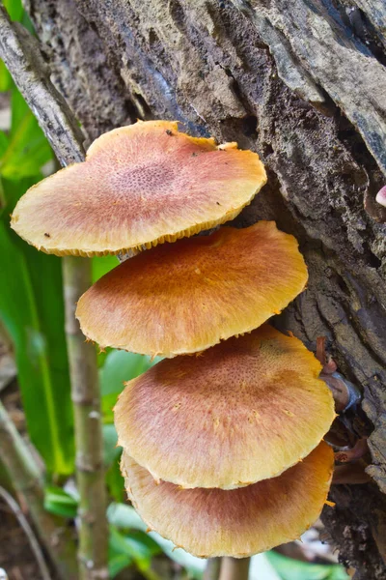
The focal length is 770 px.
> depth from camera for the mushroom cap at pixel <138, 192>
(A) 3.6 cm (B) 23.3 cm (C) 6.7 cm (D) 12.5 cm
(B)
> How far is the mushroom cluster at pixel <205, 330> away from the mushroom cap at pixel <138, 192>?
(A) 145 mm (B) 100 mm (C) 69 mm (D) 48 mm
(D)
